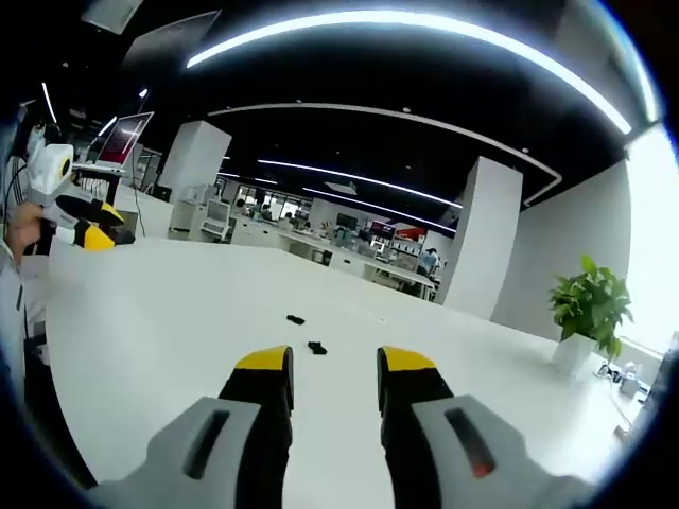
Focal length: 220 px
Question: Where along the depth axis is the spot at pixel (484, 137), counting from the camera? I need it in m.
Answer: 2.157

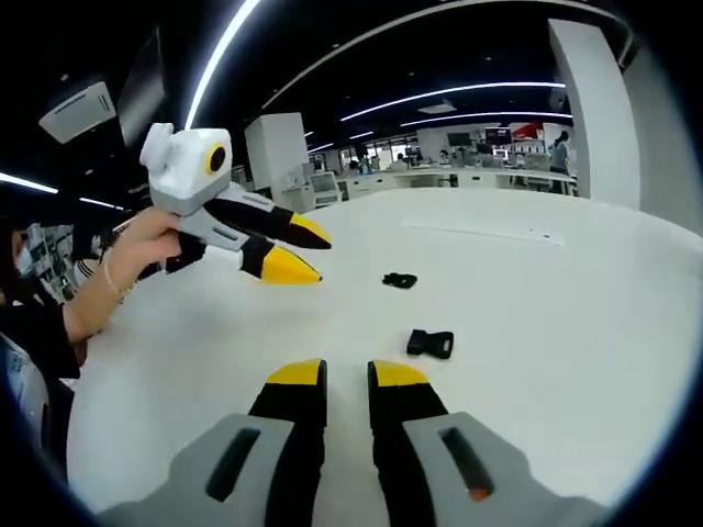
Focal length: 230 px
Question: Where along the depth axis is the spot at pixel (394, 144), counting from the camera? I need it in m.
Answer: 5.063

